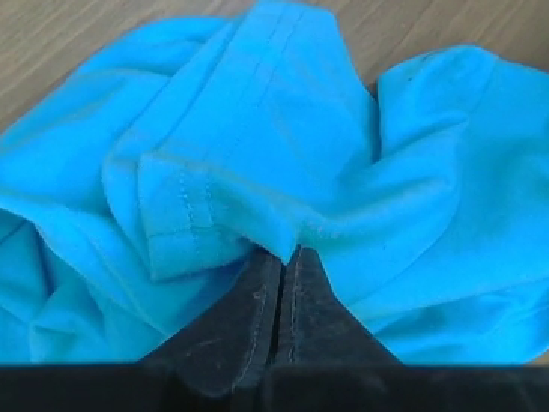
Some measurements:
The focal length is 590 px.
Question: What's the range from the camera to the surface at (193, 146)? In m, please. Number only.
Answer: 0.186

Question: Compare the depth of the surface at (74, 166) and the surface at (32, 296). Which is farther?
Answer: surface at (32, 296)

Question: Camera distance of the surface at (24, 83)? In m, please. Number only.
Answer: 0.235

